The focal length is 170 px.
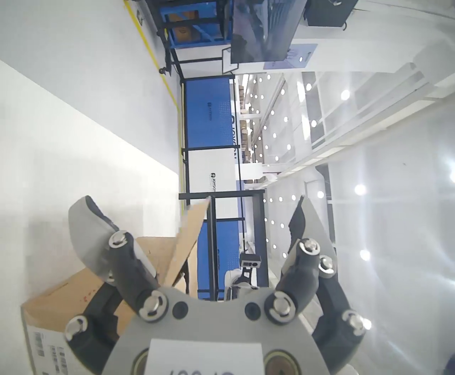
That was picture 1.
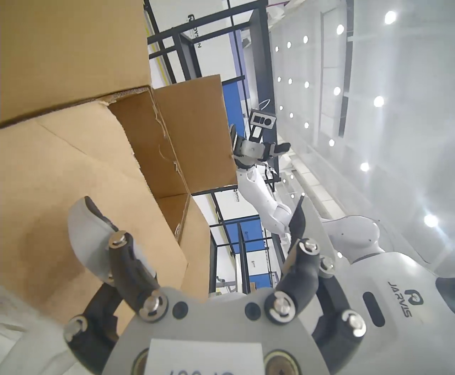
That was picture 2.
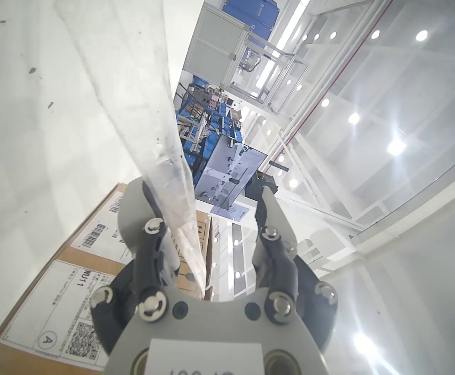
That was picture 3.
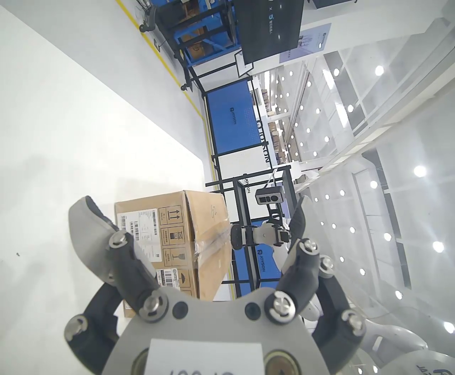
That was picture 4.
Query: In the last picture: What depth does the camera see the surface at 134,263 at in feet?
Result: 0.2
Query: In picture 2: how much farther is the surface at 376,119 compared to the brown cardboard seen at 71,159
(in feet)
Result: 11.3
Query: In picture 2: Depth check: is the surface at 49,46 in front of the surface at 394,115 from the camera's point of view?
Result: Yes
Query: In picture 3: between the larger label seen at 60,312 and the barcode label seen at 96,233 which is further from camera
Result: barcode label
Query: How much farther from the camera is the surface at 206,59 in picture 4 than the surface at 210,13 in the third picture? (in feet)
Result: 1.7
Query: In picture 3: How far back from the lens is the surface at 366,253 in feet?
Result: 12.8
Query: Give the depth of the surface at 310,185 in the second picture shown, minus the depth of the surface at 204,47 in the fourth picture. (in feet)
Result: 8.6
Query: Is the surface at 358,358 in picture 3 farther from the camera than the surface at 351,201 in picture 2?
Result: No
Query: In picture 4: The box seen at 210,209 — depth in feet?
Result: 1.4
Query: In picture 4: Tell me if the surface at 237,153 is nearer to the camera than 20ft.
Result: Yes
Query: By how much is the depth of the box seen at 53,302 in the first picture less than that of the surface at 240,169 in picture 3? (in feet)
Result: 8.8
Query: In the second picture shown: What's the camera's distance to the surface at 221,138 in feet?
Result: 1.2
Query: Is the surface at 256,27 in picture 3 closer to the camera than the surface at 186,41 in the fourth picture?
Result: No
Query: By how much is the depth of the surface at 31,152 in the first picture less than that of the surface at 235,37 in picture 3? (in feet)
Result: 7.9
